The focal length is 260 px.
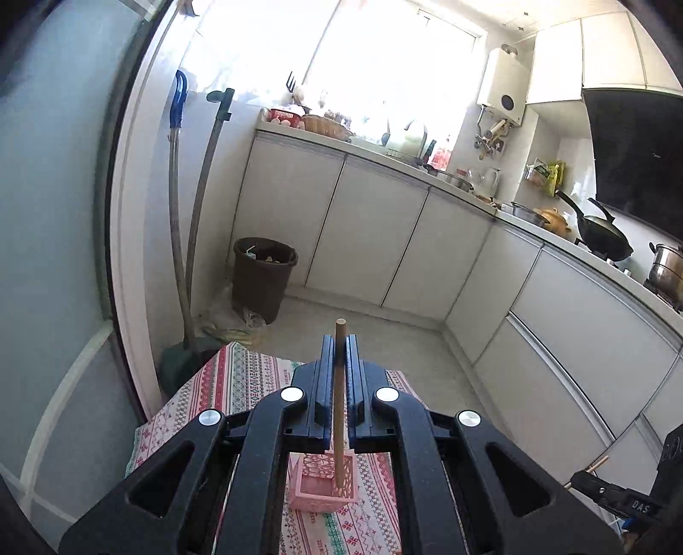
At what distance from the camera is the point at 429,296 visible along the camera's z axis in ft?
4.404

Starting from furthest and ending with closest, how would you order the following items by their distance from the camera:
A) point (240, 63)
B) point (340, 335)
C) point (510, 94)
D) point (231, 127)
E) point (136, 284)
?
point (510, 94), point (231, 127), point (240, 63), point (136, 284), point (340, 335)

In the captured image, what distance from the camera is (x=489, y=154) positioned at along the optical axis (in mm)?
1502

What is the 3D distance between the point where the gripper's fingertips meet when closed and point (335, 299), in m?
1.192

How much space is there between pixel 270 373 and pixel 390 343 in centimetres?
83.1

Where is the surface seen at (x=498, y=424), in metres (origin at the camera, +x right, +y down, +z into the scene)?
(0.629, 0.585, 0.798)

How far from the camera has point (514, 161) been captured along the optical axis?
4.466 ft

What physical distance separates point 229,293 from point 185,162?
58.7cm

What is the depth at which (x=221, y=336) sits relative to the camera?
0.876 meters

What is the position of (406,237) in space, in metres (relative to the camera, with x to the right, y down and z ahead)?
(0.301, -0.192, 1.193)

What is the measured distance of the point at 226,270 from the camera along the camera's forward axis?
1.140m

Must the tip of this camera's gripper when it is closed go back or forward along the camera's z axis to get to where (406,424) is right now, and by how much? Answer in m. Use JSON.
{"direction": "back", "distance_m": 0.064}

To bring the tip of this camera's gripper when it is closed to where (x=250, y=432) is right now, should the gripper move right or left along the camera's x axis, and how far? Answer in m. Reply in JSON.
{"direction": "left", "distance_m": 0.025}

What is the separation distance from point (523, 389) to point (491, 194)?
127.7cm

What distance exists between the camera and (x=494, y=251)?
113.1cm

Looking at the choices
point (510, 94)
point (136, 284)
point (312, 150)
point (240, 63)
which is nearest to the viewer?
point (136, 284)

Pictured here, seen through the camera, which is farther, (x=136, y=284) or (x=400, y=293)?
(x=400, y=293)

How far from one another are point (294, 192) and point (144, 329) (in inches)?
34.70

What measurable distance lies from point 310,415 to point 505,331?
1.129 m

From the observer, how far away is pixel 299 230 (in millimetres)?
1150

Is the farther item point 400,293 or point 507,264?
point 400,293

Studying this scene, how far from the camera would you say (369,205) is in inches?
44.04

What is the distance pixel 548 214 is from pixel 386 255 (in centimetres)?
98.1

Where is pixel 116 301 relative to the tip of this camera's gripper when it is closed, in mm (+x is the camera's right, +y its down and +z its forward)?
(-275, -7, 102)

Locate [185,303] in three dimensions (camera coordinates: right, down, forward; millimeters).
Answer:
(-332, 53, 489)

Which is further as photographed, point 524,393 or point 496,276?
point 496,276

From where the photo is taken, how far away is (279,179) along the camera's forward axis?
104.7 cm
